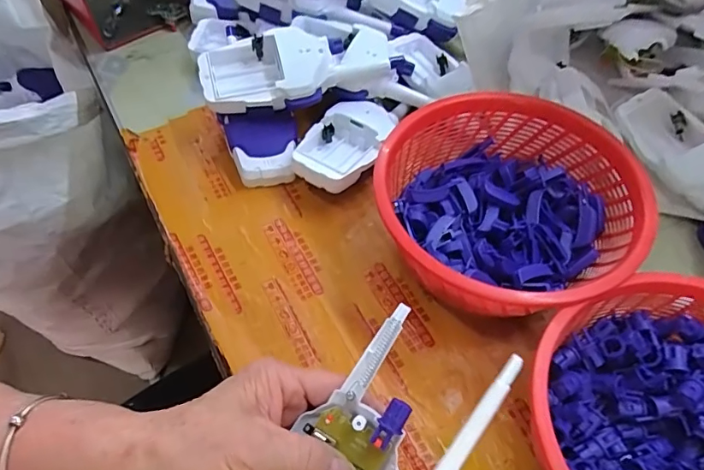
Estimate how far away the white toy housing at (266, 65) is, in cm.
40.8
